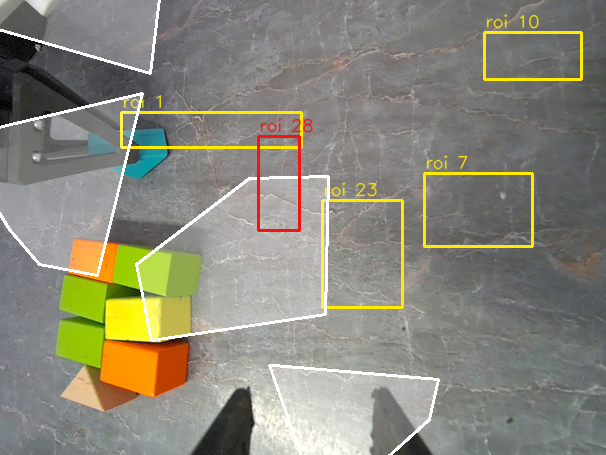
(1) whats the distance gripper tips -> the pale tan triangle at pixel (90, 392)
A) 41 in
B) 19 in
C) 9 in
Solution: C
